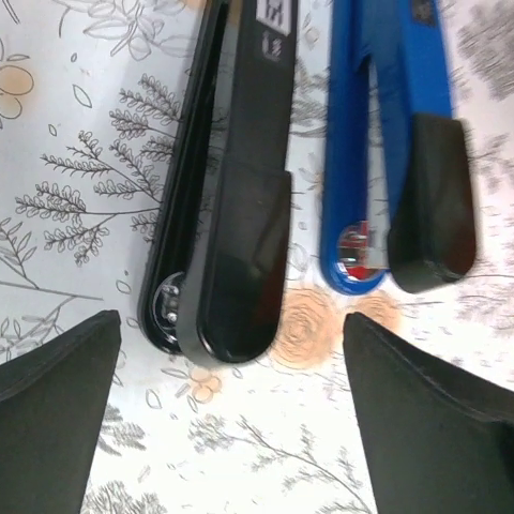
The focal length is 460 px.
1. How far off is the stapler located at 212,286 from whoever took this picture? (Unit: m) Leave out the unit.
0.13
